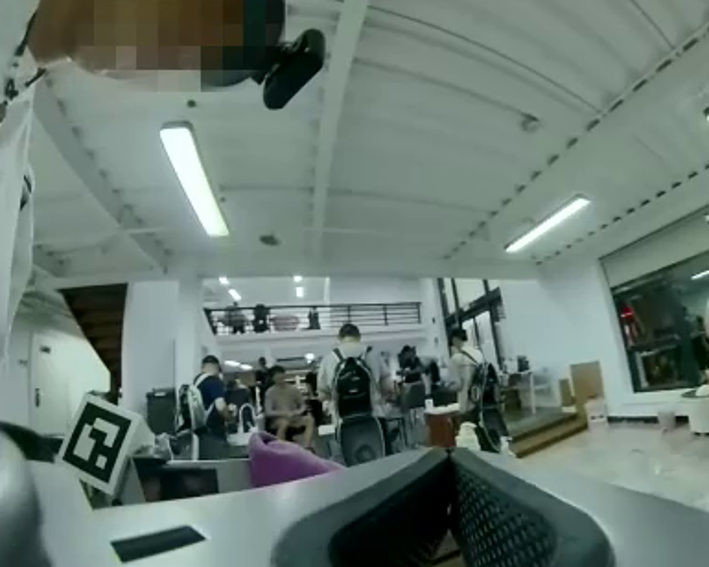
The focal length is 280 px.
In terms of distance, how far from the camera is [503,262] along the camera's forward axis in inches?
162.65

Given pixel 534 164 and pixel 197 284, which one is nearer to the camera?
pixel 534 164

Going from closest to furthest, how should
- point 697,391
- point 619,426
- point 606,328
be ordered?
point 697,391
point 619,426
point 606,328

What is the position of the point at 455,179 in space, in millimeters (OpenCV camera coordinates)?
(867, -970, 2367)

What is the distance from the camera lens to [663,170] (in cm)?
169.6

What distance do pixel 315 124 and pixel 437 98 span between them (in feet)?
2.668

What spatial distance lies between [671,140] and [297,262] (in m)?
4.246

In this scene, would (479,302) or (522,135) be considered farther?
(479,302)

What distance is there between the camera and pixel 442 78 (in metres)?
1.468

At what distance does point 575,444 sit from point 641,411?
1.182m

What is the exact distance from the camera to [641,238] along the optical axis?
7.970 feet

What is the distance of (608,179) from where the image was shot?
80.73 inches

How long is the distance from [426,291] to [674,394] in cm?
454.9

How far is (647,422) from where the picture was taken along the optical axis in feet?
6.549

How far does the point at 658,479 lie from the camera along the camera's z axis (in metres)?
0.970

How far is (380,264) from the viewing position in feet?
12.295

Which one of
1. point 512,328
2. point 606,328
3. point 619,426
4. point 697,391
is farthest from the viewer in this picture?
point 512,328

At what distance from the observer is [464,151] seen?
2.038 metres

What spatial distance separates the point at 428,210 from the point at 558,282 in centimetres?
288.0

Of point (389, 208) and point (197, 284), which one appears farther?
point (197, 284)

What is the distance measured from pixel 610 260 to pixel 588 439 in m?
2.682

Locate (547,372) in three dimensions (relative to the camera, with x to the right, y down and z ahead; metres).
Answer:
(3.257, 1.538, 3.841)

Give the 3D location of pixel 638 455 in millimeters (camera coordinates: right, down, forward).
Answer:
(2610, 1677, 1441)
